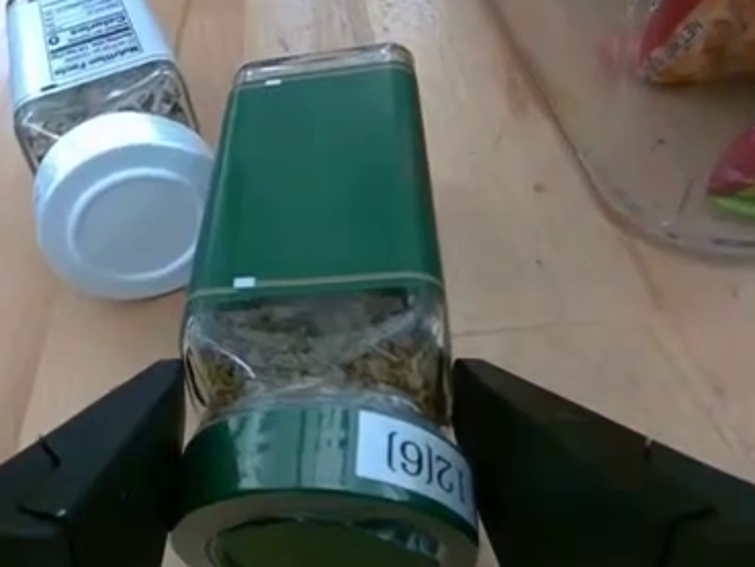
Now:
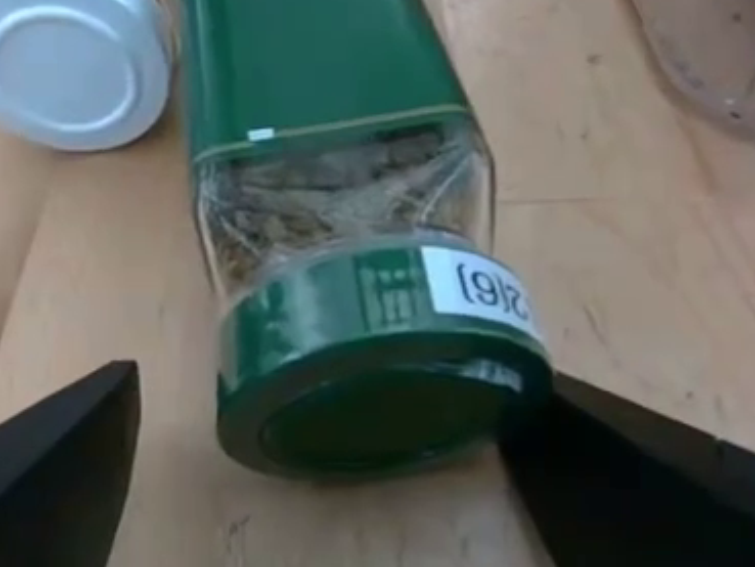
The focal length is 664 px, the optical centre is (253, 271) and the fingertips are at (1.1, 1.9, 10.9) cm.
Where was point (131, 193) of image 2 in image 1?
[162, 330]
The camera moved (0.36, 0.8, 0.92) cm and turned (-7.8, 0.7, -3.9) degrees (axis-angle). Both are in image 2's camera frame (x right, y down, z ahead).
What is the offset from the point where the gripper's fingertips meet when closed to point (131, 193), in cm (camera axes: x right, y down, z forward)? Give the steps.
Match in image 1: (162, 330)
Lens distortion: small
Corrected for the turn = (162, 330) rotated by (7.8, -0.7, 3.9) degrees = (153, 233)
Parallax in y = 233 − 193 = 40 px
Pixels from centre = 233 − 271 = -38 px
Depth = (focal length × move down − pixels from centre × move ahead) ÷ parallax = (664 × 0.8 − (-38) × 0.92) ÷ 40 = (531.2 − (-34.96)) ÷ 40 = 566.16 ÷ 40 = 14.2 cm
Right of the camera = (x − centre x) × depth ÷ focal length = (131 − 253) × 14.2 ÷ 664 = -2.6 cm
Down from the camera = (y − centre y) × depth ÷ focal length = (193 − 271) × 14.2 ÷ 664 = -1.7 cm
Offset = (right, down, depth) − fingertips = (-2.6, -1.7, 14.2) − (1.1, 1.9, 10.9) = (-3.7, -3.6, 3.3) cm
Between the fingers? no
